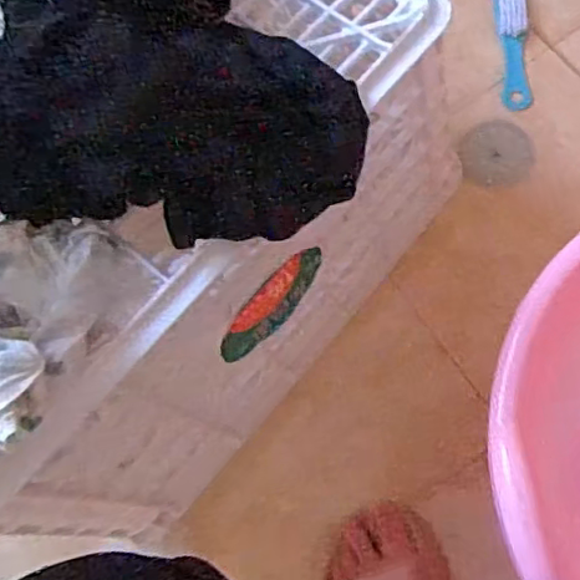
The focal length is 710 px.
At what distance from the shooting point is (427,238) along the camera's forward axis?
26.78 inches

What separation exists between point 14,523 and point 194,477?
0.181 m

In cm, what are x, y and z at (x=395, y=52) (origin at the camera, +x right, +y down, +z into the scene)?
(7.3, -16.2, 46.7)

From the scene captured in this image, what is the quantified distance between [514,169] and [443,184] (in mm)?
85

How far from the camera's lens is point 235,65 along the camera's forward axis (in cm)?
46.8

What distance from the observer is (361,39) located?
488 mm

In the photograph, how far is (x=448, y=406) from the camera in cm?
64.3

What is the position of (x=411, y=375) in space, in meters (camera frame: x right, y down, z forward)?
(0.116, 0.078, 0.658)

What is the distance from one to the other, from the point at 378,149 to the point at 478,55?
10.66 inches

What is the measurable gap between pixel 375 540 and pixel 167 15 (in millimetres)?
418

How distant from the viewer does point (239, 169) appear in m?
0.454

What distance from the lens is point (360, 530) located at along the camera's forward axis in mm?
576

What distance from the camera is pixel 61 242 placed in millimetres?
441

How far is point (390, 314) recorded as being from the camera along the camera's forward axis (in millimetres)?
671

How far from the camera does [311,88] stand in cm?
45.8

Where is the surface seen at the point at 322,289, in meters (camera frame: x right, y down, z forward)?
(0.033, -0.002, 0.617)

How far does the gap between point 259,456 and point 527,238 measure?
324 mm

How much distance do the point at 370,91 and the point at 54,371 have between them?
25.1cm
